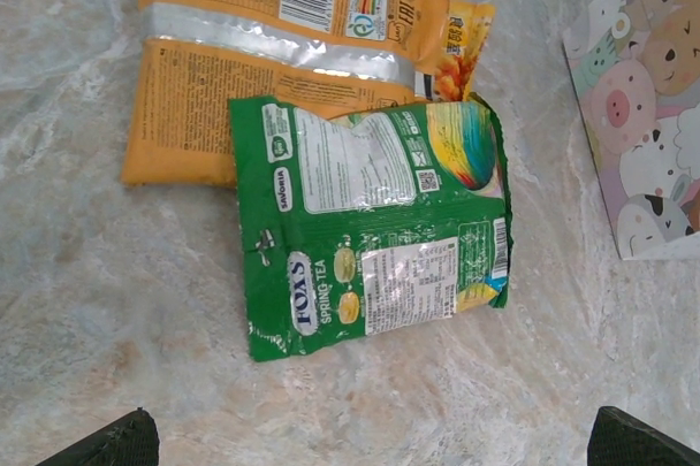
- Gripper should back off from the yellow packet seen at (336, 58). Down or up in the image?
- down
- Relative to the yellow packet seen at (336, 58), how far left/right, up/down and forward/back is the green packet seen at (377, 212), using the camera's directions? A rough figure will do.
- right: 2 cm; down: 9 cm; back: 2 cm
